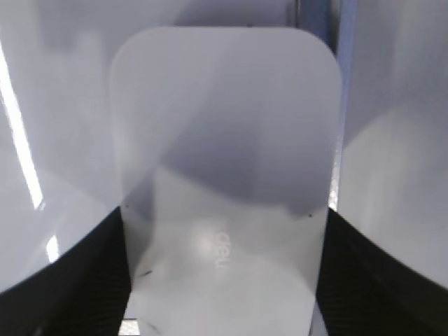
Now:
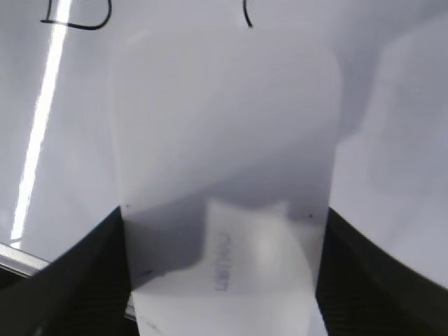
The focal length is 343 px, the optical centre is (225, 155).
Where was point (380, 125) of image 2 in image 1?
out of view
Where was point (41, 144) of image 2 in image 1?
out of view
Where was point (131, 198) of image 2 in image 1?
moved
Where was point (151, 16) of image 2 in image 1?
out of view
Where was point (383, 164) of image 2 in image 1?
out of view
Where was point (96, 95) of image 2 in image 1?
out of view
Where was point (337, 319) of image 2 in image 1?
on the gripper
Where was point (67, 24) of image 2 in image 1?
out of view
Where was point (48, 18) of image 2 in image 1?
out of view
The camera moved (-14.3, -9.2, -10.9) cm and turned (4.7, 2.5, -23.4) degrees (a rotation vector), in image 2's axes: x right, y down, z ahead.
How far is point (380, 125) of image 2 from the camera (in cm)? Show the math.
In image 1: out of view, so can't triangulate
Depth ≈ 20.6 cm
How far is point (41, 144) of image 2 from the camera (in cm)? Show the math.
In image 1: out of view, so can't triangulate
Depth ≈ 24.2 cm
